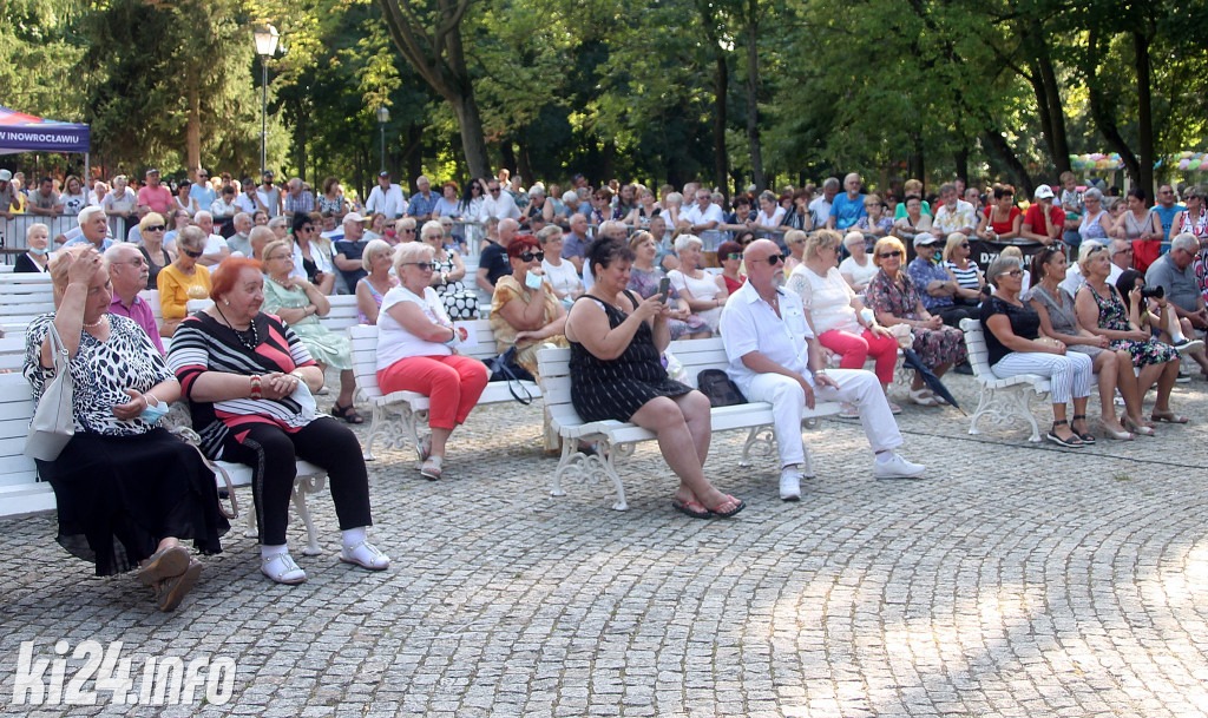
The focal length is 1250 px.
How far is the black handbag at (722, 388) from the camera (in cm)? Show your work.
Opposite edges: (704, 369), (731, 405)
Real span: about 28.0 cm
Span in the image = sqrt((731 - 704)^2 + (405 - 369)^2) = 45 px
Depth = focal length * real span / span in the image = 1250 * 28.0 / 45 = 777.8 cm
